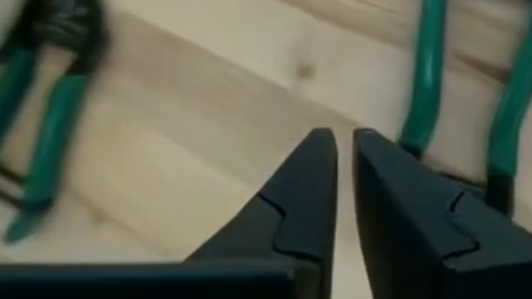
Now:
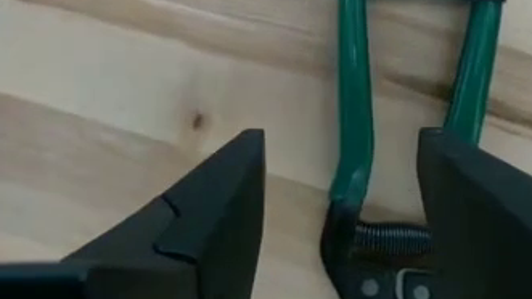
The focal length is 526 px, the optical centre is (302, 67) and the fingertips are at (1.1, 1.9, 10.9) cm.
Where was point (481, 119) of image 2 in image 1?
[527, 105]
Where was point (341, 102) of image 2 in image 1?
[416, 69]
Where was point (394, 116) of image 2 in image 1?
[459, 89]
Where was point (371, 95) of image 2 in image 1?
[442, 71]
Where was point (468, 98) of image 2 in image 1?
[518, 84]
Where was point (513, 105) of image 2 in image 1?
out of view
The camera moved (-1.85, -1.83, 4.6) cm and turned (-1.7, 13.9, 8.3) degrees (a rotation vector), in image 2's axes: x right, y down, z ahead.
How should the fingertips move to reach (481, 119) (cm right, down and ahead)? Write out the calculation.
Same point in image 1: (527, 105)
Lens distortion: small
Without the rotation = (527, 105) rotated by (1.7, -13.9, -8.3) degrees = (390, 66)
Shift in x = 390 − 481 = -91 px
Pixels from centre = 390 − 302 = 88 px
Depth = (focal length × move right − pixels from centre × move ahead) / shift = (526 × (-1.85) − 88 × 4.6) / (-91) = (-973.1 − 404.8) / (-91) = -1377.9 / (-91) = 15.1 cm
Right of the camera = (x − centre x) × depth / focal length = (481 − 302) × 15.1 / 526 = 5.1 cm
Down from the camera = (y − centre y) × depth / focal length = (119 − 67) × 15.1 / 526 = 1.5 cm
From the fingertips = (right, down, depth) − fingertips = (5.1, 1.5, 15.1) − (1.1, 1.9, 10.9) = (4.0, -0.4, 4.2) cm
Between the fingers? no
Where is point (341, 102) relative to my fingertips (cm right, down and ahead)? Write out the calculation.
Same point in image 1: (416, 69)
Lens distortion: small
Without the rotation = (416, 69) rotated by (1.7, -13.9, -8.3) degrees = (285, 47)
Shift in x = 285 − 341 = -56 px
Pixels from centre = 285 − 302 = -17 px
Depth = (focal length × move right − pixels from centre × move ahead) / shift = (526 × (-1.85) − (-17) × 4.6) / (-56) = (-973.1 − (-78.2)) / (-56) = -894.9 / (-56) = 16.0 cm
Right of the camera = (x − centre x) × depth / focal length = (341 − 302) × 16.0 / 526 = 1.2 cm
Down from the camera = (y − centre y) × depth / focal length = (102 − 67) × 16.0 / 526 = 1.1 cm
From the fingertips = (right, down, depth) − fingertips = (1.2, 1.1, 16.0) − (1.1, 1.9, 10.9) = (0.1, -0.8, 5.1) cm
Between the fingers? no
